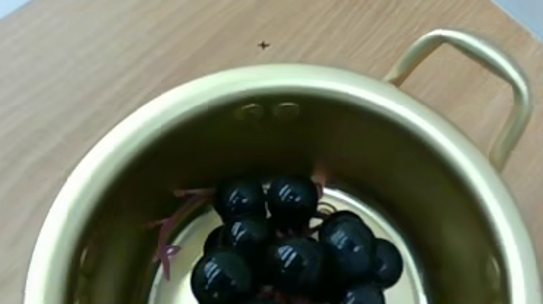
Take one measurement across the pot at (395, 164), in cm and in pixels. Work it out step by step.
True size ≈ 16.0 cm
Edges: (25, 302), (537, 272)
Size in the image = √((537 − 25)² + (302 − 272)²) = 513 px
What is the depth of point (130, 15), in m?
0.290
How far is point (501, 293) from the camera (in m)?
0.191
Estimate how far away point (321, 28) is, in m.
0.300
